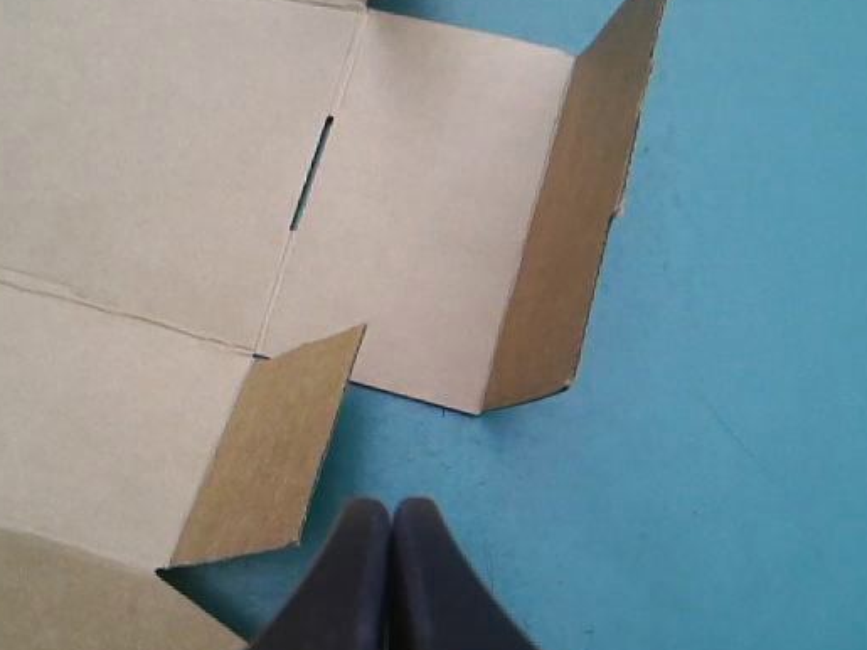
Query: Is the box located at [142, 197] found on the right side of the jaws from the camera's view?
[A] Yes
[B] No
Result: B
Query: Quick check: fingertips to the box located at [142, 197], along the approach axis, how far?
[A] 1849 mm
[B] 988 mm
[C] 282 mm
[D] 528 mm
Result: C
